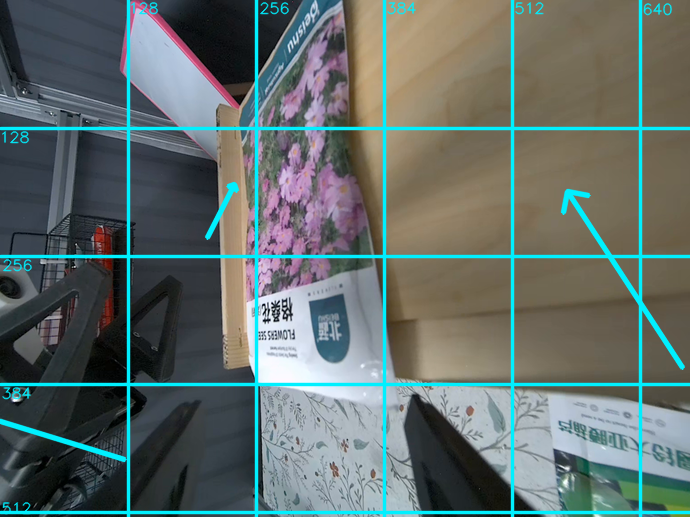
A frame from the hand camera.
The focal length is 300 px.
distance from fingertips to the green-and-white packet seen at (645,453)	25.1 centimetres.
